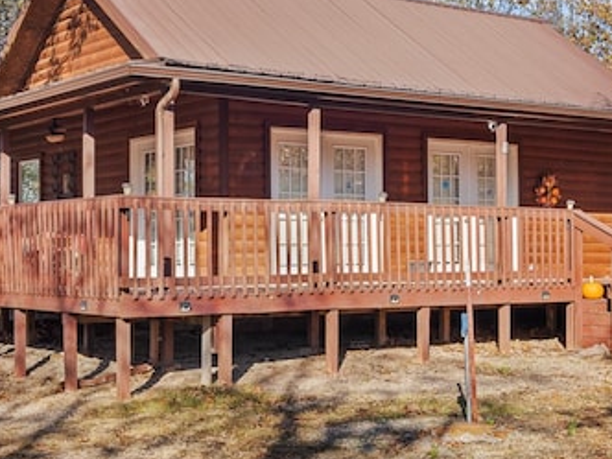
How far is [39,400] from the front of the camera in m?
12.1

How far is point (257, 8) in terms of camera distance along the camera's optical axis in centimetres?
1696

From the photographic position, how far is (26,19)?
17690mm

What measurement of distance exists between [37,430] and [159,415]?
1184mm

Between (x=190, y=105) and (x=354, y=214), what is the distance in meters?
3.49

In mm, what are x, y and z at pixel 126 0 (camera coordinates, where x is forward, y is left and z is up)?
(15116, 2561, 3261)

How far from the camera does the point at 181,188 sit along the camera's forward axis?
1585 cm

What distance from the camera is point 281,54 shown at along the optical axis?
50.6 ft

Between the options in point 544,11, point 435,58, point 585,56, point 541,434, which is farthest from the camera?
point 544,11

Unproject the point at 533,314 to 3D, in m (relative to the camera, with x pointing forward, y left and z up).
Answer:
(18.51, -3.99, -1.48)

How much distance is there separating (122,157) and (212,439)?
844 cm

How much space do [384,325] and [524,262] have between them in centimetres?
221

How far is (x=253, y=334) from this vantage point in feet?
52.9

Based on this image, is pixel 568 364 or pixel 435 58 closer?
pixel 568 364

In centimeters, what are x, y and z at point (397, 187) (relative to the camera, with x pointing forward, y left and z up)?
(1680, -145, 67)

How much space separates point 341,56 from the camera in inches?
643

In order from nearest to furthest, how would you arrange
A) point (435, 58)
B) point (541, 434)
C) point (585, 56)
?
point (541, 434) → point (435, 58) → point (585, 56)

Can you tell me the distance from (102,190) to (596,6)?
32090mm

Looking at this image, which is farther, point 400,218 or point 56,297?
point 400,218

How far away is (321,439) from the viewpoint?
9585 mm

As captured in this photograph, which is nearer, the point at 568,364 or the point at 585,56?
the point at 568,364

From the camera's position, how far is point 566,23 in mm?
44785

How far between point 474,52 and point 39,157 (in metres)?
8.33
